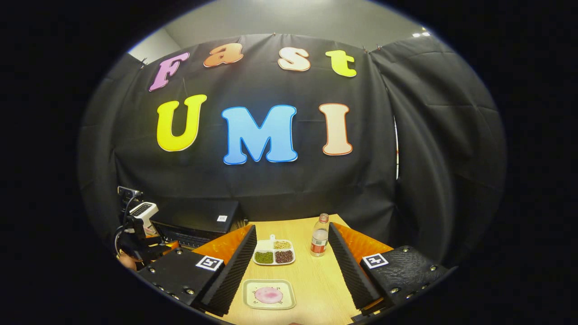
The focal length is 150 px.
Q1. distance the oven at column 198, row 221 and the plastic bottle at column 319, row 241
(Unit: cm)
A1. 40.6cm

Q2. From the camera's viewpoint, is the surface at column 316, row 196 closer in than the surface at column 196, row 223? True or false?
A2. false

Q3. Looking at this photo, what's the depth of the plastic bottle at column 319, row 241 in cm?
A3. 41.3cm

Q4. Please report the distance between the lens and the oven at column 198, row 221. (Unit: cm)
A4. 37.4cm

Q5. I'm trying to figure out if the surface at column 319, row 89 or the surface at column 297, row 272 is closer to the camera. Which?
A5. the surface at column 297, row 272

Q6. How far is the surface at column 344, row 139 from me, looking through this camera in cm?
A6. 70.1cm

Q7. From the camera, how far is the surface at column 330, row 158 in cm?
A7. 70.8cm

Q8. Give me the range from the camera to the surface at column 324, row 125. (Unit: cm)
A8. 67.4cm

